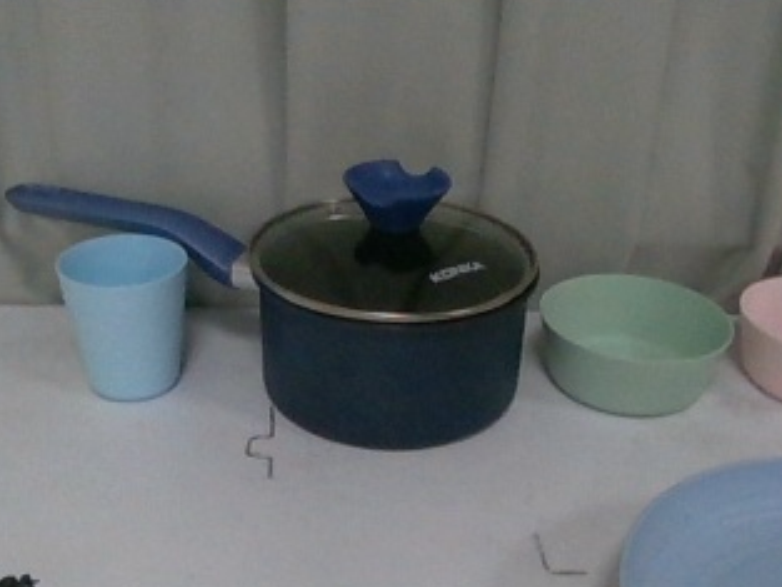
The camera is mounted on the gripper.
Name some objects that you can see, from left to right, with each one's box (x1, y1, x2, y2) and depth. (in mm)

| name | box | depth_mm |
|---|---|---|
| dark blue saucepan | [5, 160, 537, 450] | 517 |
| light blue cup | [57, 232, 187, 402] | 566 |
| glass pot lid | [250, 200, 537, 322] | 566 |
| green bowl | [540, 275, 735, 417] | 672 |

